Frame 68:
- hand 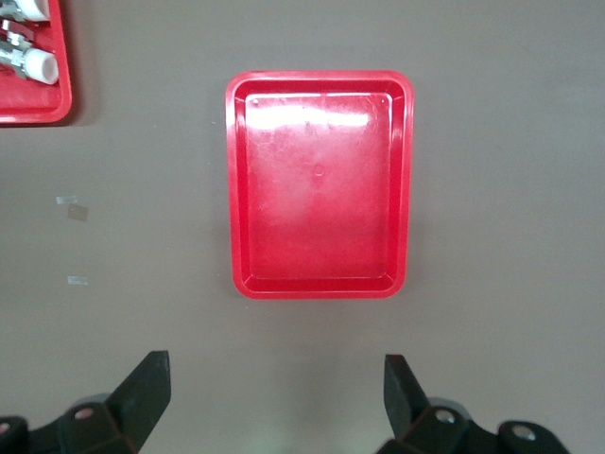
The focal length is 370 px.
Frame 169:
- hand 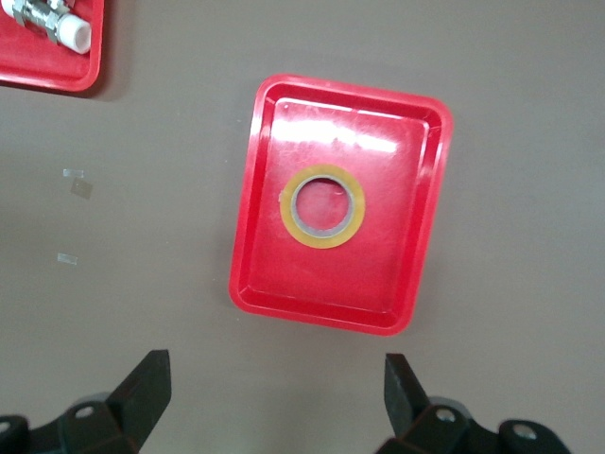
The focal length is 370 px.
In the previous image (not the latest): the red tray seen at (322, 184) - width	26.5 cm.
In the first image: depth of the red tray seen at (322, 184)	56.3 cm.
